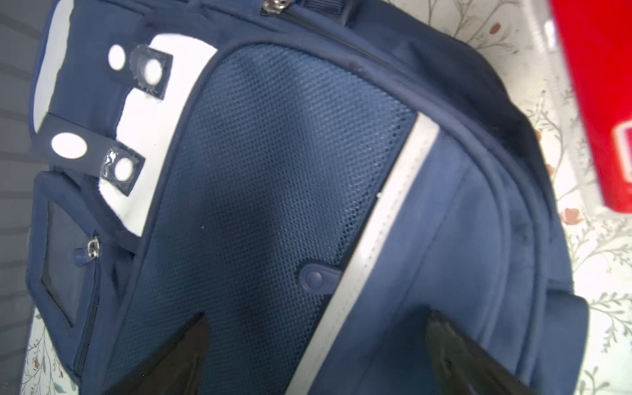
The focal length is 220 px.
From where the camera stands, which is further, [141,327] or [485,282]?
[141,327]

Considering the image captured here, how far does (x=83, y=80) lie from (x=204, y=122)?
0.14m

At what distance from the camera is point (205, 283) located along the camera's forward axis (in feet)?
0.35

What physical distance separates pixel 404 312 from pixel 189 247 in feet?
0.34

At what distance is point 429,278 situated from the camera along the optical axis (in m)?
0.09

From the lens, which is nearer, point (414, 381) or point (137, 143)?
point (414, 381)

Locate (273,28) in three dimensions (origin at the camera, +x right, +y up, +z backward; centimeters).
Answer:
(-2.1, 8.0, -11.2)

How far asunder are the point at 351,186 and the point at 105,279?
16.6 centimetres

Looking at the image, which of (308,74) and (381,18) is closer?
(308,74)

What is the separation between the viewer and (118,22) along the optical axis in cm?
14.8

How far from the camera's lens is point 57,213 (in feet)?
0.63

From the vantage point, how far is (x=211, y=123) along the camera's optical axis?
4.10 inches

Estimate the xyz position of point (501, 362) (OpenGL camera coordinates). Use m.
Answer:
(0.078, -0.065, -0.092)

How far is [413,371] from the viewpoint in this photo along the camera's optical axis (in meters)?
0.09

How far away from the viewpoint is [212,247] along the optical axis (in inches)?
4.17

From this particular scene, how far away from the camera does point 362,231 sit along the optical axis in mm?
89

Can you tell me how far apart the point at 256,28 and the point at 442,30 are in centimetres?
15.7
